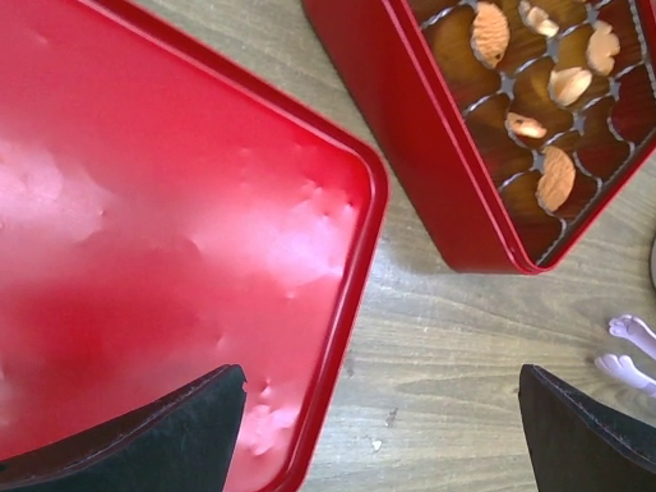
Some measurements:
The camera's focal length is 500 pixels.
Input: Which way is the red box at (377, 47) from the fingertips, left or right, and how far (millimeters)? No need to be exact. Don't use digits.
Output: Left three millimetres.
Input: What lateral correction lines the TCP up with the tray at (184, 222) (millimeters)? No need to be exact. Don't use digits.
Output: Left eighty-five millimetres.
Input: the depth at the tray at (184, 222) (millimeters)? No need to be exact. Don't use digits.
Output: Two hundred twelve millimetres.
